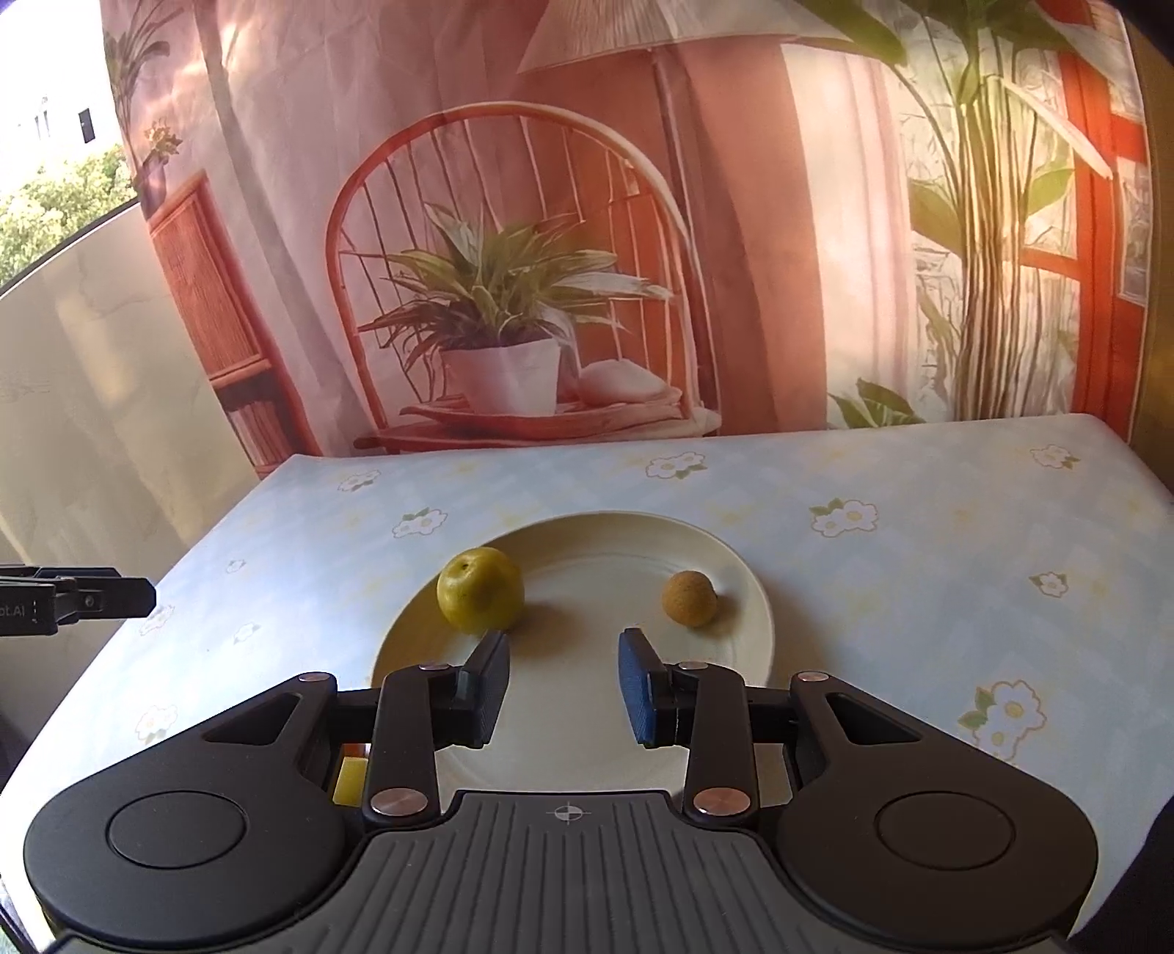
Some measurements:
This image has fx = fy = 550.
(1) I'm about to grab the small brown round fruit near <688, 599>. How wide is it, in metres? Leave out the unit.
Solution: 0.028
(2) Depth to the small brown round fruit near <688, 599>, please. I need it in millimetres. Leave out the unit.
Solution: 265
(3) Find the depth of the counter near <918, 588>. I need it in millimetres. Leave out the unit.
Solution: 254
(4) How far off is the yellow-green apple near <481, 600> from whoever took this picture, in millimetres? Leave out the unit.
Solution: 289
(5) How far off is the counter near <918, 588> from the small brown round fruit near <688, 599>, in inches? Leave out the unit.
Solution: 5.3
